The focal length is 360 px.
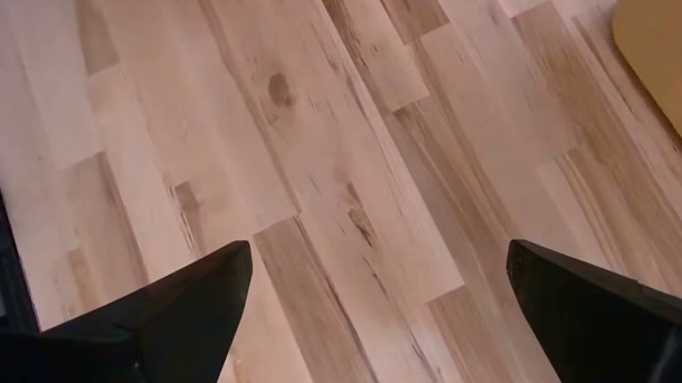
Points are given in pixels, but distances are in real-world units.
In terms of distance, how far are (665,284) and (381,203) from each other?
8.37 inches

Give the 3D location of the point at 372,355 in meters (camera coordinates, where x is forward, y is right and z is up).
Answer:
(0.263, 0.023, -0.120)

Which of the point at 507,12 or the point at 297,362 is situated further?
the point at 507,12

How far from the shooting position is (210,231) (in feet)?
0.946

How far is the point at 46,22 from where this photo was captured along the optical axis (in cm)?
33.3

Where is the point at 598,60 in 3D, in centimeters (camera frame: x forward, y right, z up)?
(28.3, 20.6, 10.5)

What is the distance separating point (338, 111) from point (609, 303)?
249mm

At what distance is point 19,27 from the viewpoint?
1.098 feet

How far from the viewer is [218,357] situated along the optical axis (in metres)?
0.088

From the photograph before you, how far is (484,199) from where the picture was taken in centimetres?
27.4

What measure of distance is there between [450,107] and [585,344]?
0.238 m

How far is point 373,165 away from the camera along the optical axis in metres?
0.286

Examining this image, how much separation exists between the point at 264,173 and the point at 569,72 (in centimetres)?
25.7

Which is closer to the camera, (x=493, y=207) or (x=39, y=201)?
(x=493, y=207)

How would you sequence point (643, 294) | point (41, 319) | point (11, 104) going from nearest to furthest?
point (643, 294) → point (41, 319) → point (11, 104)

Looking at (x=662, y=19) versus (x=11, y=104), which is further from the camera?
(x=11, y=104)

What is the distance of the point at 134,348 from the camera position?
0.059 m

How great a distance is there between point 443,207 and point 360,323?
107mm

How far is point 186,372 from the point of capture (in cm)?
7.3

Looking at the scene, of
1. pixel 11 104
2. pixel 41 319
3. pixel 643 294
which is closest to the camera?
pixel 643 294

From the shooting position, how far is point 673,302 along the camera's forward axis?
65 millimetres

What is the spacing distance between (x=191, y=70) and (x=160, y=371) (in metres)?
0.298

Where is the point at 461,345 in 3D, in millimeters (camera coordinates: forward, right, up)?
(259, 87, -112)
